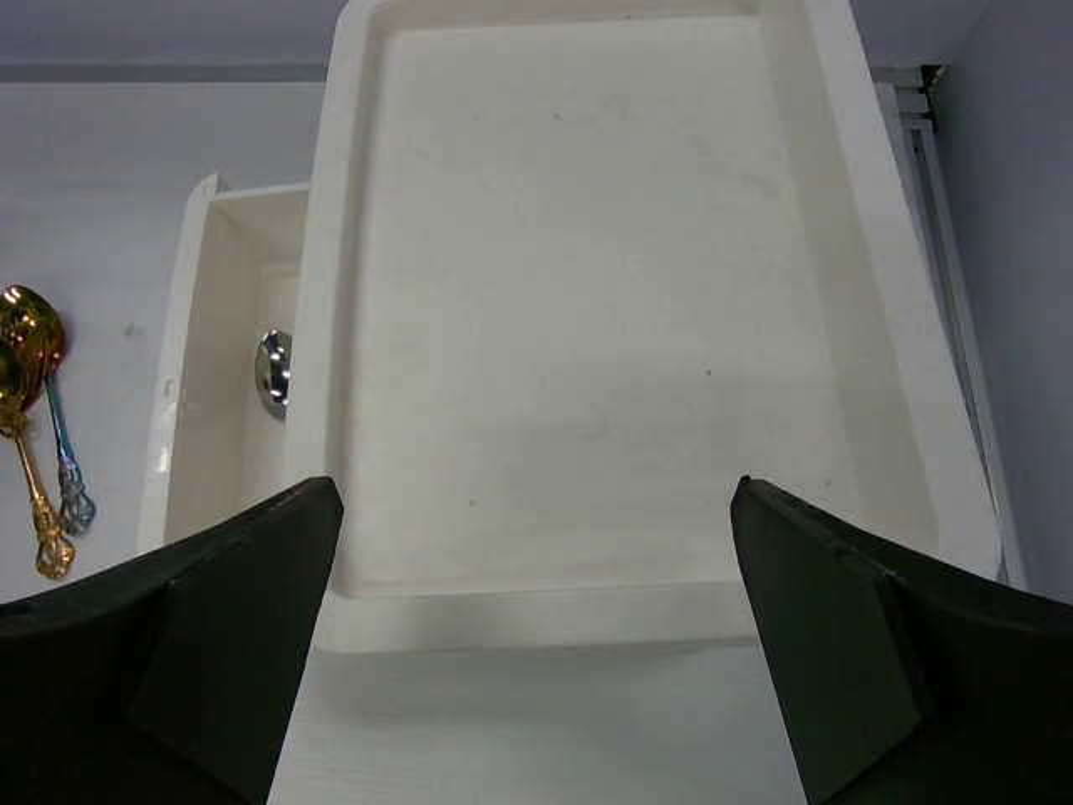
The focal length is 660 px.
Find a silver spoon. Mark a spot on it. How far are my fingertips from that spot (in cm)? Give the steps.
Where the fingertips would meet: pixel (530, 492), depth ≈ 14.9 cm
Silver spoon: pixel (274, 351), depth ≈ 37.9 cm
Ahead = object depth - fingertip depth = 37.9 - 14.9 = 23.0 cm
Right of the fingertips ≈ -14.7 cm
Down from the fingertips ≈ -4.9 cm
Straight-line distance = √(ahead² + right² + down²) = √(23.0² + (-14.7)² + (-4.9)²) = 27.7 cm
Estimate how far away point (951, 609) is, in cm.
7.2
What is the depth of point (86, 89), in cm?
60.4
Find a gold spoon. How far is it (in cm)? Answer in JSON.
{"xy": [54, 549], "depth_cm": 45.1}
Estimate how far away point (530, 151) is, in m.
0.254
